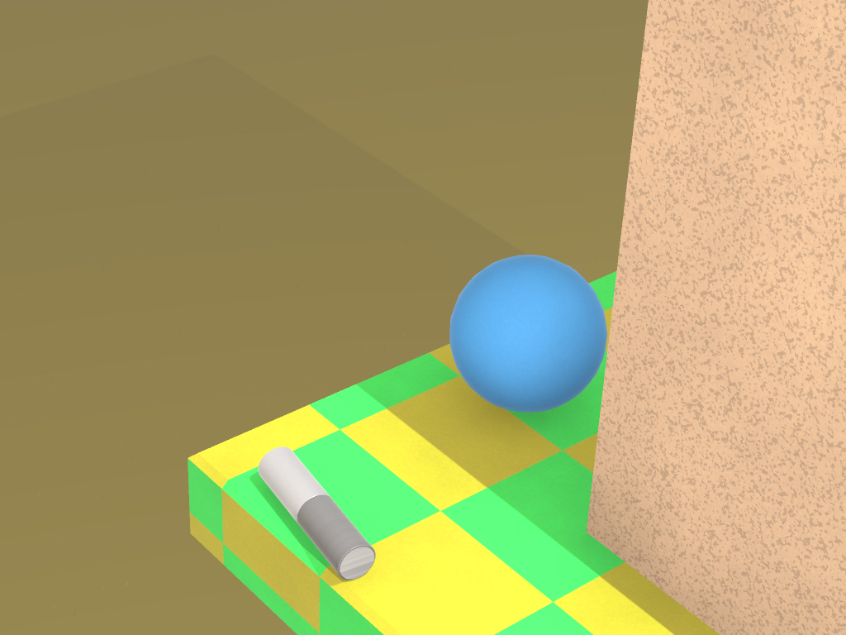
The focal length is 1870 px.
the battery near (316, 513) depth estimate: 0.46 m
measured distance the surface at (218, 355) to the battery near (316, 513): 1.68 m
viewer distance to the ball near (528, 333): 0.49 m
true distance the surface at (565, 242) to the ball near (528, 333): 1.88 m
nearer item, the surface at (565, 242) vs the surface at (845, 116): the surface at (845, 116)
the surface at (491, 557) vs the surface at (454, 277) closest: the surface at (491, 557)
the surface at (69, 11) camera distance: 2.87 m
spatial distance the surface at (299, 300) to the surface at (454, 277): 0.20 m
